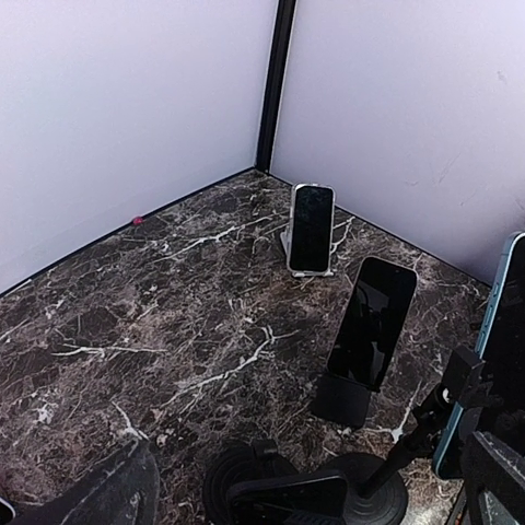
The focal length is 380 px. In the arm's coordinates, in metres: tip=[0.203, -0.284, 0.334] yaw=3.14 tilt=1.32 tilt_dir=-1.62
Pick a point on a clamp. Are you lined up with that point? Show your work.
Clamp: at (461, 385)
Going straight down, the gripper lands: below the image
Offset right in the image ≈ 0.087 m
Offset up in the image ≈ 0.059 m
Image right, in the arm's axes = (cos(yaw), sin(yaw)) = (cos(3.14), sin(3.14)) = (-1.000, 0.002)
Image up, in the arm's axes = (-sin(yaw), cos(yaw)) = (-0.002, -1.000)
Move = offset right · image right + offset up · image up = 0.087 · (-1.000, 0.002) + 0.059 · (-0.002, -1.000) = (-0.087, -0.059) m
Goal = tip + move = (0.203, -0.284) + (-0.087, -0.059) = (0.116, -0.343) m
Distance to move = √((-0.087)² + (-0.059)²) = 0.105 m
Lined up (within 0.02 m)? 0.105 ≥ 0.02, so no
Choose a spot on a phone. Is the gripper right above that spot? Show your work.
Phone: at (521, 328)
Going straight down, the gripper lands: below the image
Offset right in the image ≈ 0.119 m
Offset up in the image ≈ 0.078 m
Image right, in the arm's axes = (cos(yaw), sin(yaw)) = (cos(3.14), sin(3.14)) = (-1.000, 0.002)
Image up, in the arm's axes = (-sin(yaw), cos(yaw)) = (-0.002, -1.000)
Move = offset right · image right + offset up · image up = 0.119 · (-1.000, 0.002) + 0.078 · (-0.002, -1.000) = (-0.119, -0.078) m
Goal = tip + move = (0.203, -0.284) + (-0.119, -0.078) = (0.084, -0.362) m
Distance to move = √((-0.119)² + (-0.078)²) = 0.142 m
Lined up (within 0.02 m)? 0.142 ≥ 0.02, so no
